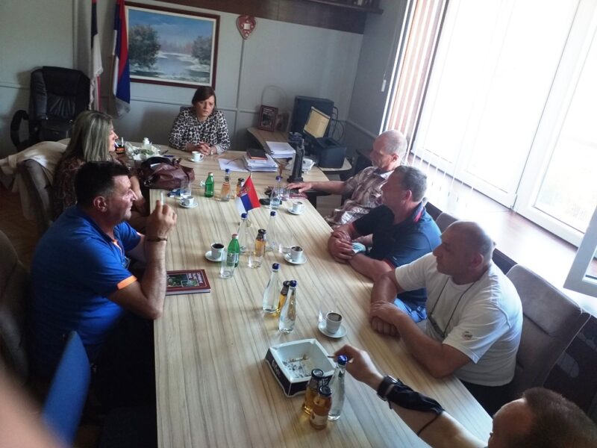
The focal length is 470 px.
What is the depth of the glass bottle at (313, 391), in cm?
137.3
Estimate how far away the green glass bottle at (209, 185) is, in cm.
299.7
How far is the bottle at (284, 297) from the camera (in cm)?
184.2
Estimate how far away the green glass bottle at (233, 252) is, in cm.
218.5
